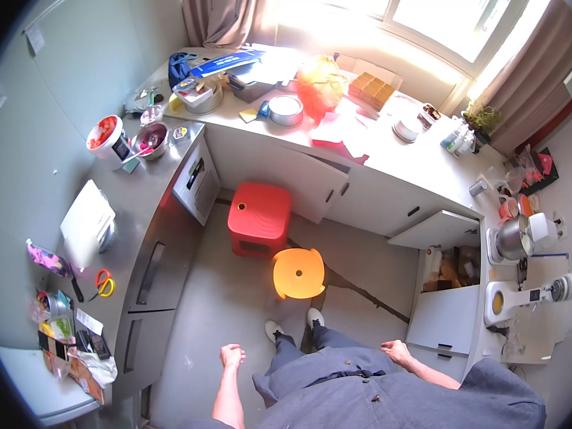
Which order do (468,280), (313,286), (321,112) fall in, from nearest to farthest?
(321,112), (313,286), (468,280)

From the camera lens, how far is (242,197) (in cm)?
115.1

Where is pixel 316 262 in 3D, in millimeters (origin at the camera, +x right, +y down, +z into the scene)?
(151, 241, 1081)

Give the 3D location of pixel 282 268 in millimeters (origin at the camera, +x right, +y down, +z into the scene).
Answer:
(-17, 263, 1060)

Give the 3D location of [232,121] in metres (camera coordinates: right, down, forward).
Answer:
(-0.255, -0.426, 0.938)

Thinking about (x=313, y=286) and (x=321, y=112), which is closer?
(x=321, y=112)

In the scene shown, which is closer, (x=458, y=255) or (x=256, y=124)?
(x=256, y=124)

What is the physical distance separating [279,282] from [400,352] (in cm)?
66.6

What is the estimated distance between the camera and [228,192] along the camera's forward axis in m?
1.70

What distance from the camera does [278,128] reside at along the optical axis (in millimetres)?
972

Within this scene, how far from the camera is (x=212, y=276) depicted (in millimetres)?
1428

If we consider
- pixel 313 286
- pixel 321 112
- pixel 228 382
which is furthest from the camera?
pixel 313 286

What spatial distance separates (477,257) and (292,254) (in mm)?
1464

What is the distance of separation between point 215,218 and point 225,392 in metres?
1.19

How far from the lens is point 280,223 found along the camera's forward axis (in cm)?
110.5

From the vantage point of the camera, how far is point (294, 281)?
105.6 cm

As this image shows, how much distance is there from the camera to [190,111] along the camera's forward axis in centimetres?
93.0

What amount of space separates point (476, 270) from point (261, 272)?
1632mm

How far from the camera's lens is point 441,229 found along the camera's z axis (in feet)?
3.83

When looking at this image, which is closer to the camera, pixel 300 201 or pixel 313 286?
pixel 313 286

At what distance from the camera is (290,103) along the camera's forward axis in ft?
2.97

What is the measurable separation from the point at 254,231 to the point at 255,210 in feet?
0.38

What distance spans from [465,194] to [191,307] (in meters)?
1.85
